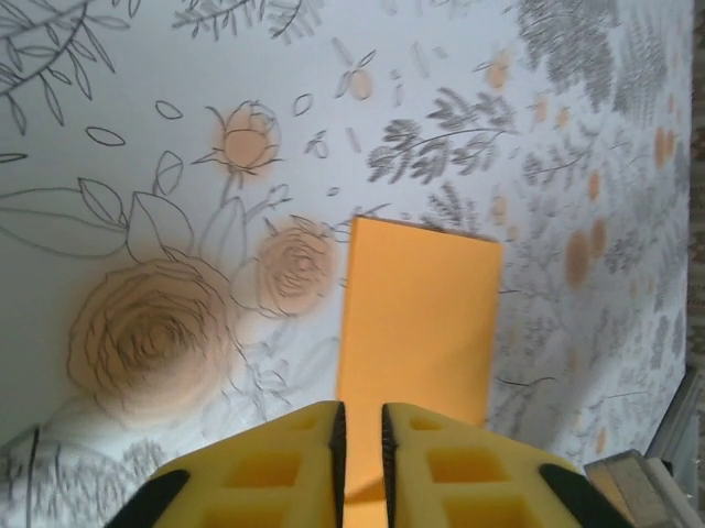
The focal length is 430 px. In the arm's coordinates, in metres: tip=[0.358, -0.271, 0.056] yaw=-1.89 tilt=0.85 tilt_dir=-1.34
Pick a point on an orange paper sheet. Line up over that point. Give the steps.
Orange paper sheet: at (422, 297)
Going straight down, the gripper lands at: (264, 379)
Gap right in the image ≈ 0.072 m
Gap up in the image ≈ 0.018 m
Image right, in the arm's axes = (cos(yaw), sin(yaw)) = (cos(-1.89), sin(-1.89)) = (-0.314, -0.949)
Image up, in the arm's axes = (-sin(yaw), cos(yaw)) = (0.949, -0.314)
Move = gap right × image right + gap up × image up = 0.072 × (-0.314, -0.949) + 0.018 × (0.949, -0.314) = (-0.006, -0.074) m
New position = tip + move = (0.358, -0.271) + (-0.006, -0.074) = (0.352, -0.345) m
Length of the move = √((-0.006)² + (-0.074)²) = 0.074 m
Already lined up (within 0.02 m)? 0.074 ≥ 0.02, so no
